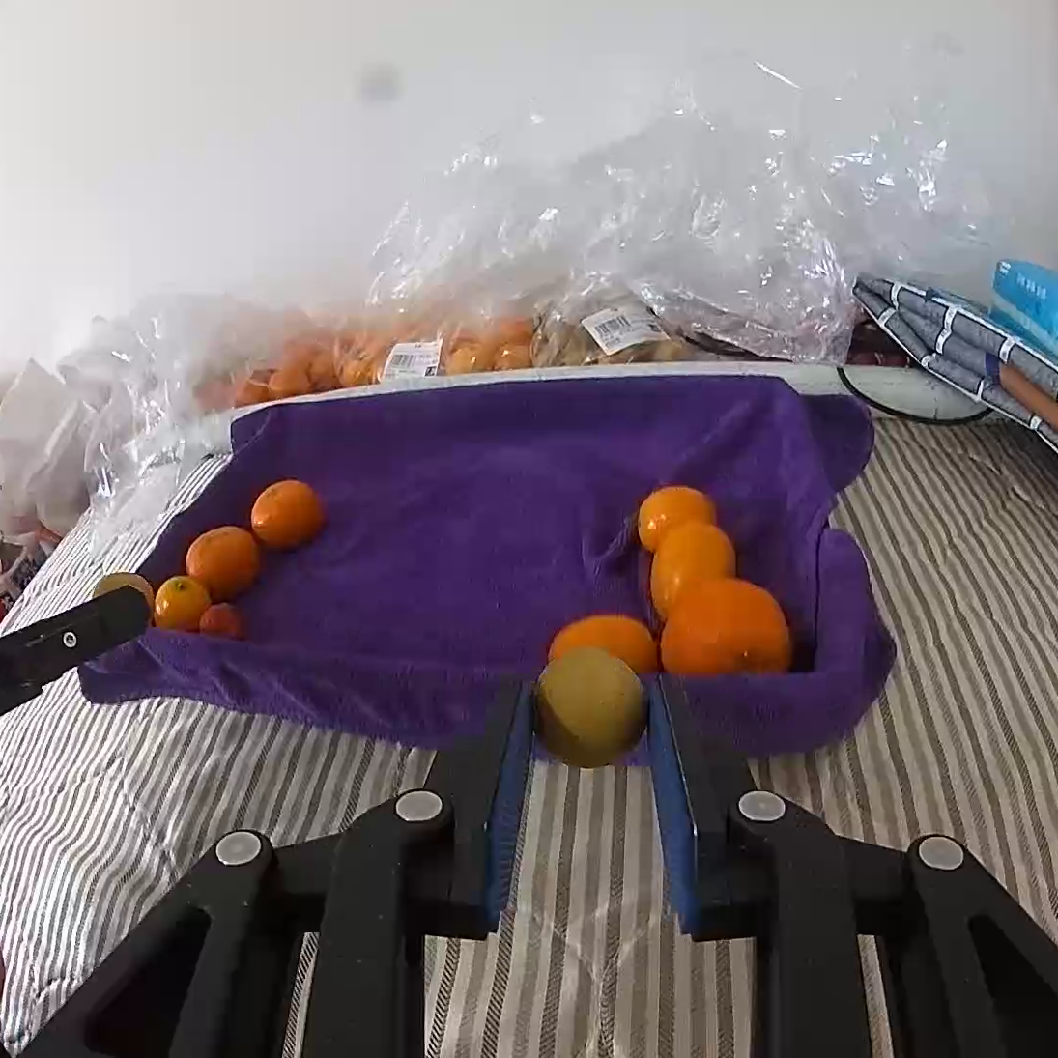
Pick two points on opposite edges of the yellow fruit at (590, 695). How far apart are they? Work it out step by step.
True size ~ 2.6 cm
Edges: (590, 646), (590, 768)
Apparent size = 768 - 646 = 122 px
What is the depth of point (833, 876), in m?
0.06
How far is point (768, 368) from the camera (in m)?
0.34
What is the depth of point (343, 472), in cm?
34.0
